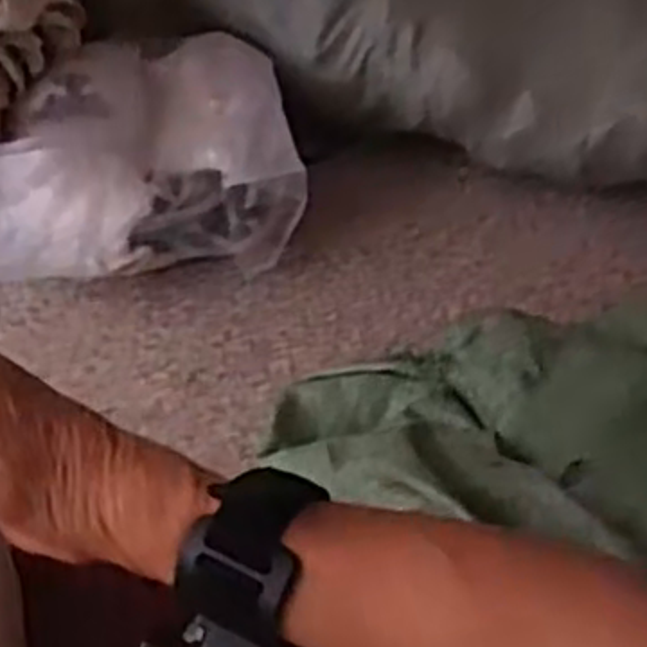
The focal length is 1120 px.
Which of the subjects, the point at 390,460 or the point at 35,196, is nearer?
the point at 390,460

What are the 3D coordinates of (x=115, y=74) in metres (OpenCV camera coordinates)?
(-0.238, -0.287, 1.328)

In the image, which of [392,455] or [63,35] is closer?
[392,455]

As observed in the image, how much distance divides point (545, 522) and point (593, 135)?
68.7 cm

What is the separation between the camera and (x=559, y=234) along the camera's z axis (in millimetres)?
1360

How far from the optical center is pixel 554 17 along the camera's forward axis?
132.6cm

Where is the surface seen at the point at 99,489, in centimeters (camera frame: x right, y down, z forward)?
(-6.9, 5.1, 35.0)

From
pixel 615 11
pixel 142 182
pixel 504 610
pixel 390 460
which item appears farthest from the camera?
pixel 615 11

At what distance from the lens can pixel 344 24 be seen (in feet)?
4.564

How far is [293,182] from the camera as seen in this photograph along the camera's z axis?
124.0cm

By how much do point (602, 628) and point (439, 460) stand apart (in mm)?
534

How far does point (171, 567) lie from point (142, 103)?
1.016 m

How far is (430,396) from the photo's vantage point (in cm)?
99.8

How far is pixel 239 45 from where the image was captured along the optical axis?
1380mm

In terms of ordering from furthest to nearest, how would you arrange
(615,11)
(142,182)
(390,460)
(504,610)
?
(615,11), (142,182), (390,460), (504,610)

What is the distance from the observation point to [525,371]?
0.971 metres

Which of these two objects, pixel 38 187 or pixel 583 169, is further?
pixel 583 169

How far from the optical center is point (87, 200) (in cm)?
117.8

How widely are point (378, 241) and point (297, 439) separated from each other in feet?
1.307

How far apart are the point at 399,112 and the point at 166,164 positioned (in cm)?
32.7

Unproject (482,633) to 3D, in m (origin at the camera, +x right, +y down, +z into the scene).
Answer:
(0.043, 0.084, 0.300)

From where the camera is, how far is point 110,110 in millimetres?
1291

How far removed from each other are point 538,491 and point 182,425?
44.5 centimetres
